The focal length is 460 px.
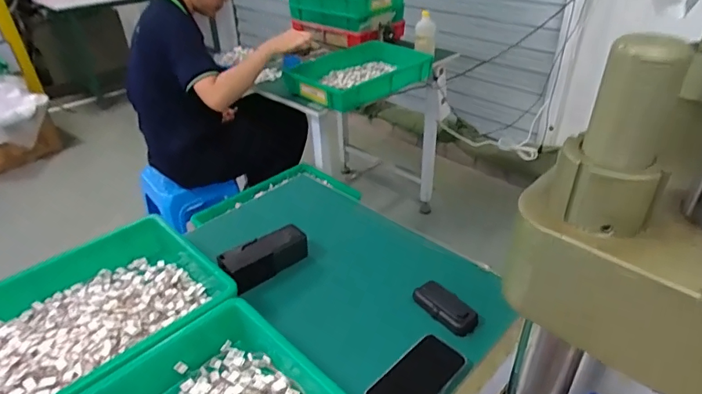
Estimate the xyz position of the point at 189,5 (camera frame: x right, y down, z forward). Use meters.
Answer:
(-0.532, -0.631, 1.502)

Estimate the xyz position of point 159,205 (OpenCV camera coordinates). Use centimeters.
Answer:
(-70.6, 3.3, 168.3)

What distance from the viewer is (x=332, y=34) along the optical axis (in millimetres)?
2012

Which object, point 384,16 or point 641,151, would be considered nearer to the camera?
point 641,151

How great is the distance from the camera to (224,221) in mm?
1059

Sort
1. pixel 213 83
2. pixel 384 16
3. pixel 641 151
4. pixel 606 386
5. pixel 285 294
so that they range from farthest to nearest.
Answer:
pixel 384 16 > pixel 213 83 > pixel 285 294 > pixel 606 386 > pixel 641 151

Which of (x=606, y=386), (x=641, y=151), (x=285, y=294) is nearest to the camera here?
(x=641, y=151)

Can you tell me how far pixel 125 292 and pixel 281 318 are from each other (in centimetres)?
27.1

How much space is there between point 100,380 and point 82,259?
285 mm

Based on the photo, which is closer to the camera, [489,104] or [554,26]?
[554,26]

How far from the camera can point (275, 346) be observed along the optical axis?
660 mm

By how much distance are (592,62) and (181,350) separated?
7.027ft

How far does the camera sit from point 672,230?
260 millimetres

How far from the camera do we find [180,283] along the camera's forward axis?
79.3 cm

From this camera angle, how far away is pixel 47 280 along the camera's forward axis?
2.440 feet

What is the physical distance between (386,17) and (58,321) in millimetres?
1571

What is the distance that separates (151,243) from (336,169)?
5.587 feet

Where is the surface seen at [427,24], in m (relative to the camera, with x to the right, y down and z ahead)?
(0.288, -0.648, 1.707)

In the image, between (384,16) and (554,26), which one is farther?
(554,26)

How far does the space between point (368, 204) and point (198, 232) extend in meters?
1.303

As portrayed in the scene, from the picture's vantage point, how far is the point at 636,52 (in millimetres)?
219

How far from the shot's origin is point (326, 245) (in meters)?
0.884

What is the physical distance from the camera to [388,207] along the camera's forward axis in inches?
89.58
